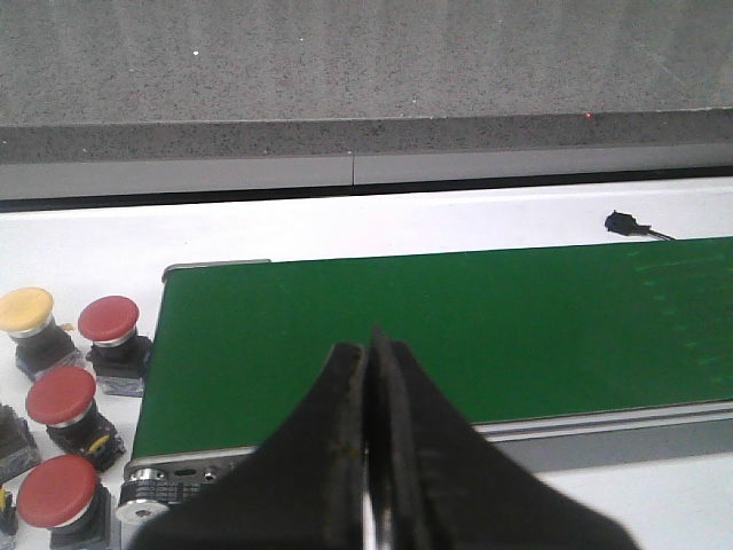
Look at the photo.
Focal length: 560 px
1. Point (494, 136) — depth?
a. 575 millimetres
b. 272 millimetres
a
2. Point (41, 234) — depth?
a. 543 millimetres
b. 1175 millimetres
a
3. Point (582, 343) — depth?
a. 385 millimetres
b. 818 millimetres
a
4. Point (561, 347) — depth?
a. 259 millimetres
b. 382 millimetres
b
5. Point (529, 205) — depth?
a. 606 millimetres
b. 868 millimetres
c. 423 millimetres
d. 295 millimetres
a
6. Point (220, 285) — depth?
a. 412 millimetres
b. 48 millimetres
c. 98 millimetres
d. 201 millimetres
a
